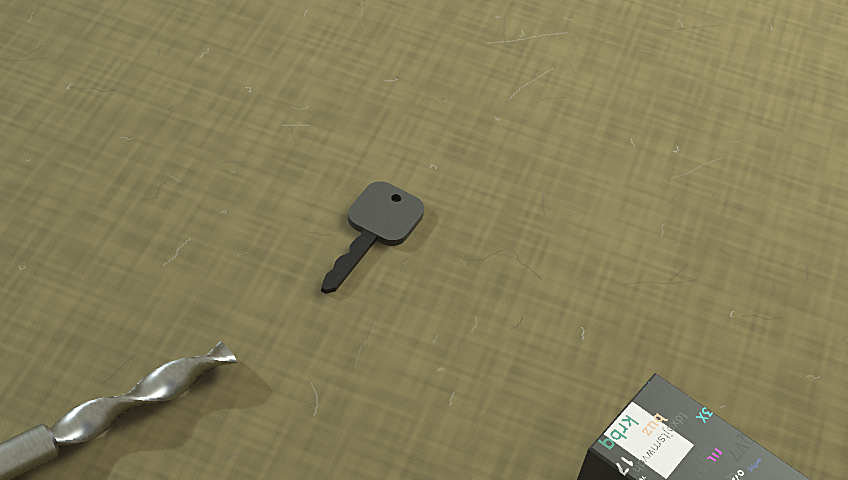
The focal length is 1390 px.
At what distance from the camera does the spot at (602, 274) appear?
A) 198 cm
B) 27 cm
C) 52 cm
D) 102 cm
C) 52 cm

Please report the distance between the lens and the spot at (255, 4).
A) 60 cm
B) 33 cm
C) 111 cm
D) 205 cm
A) 60 cm

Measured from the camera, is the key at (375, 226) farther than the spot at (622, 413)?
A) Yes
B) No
A) Yes

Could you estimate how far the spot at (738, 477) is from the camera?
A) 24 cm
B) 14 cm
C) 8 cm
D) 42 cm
D) 42 cm

